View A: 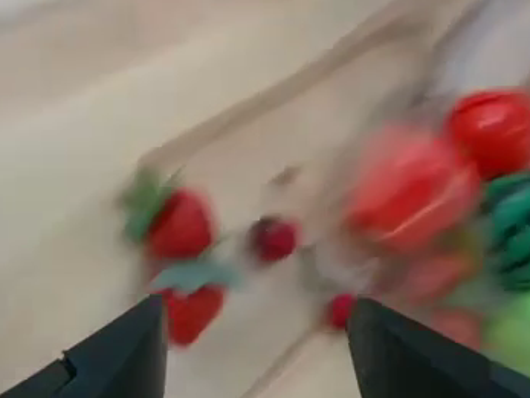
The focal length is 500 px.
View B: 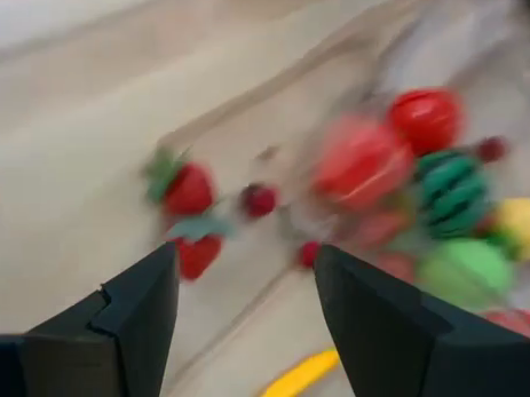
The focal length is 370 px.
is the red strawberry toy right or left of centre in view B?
Left
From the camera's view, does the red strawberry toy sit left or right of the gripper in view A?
Left
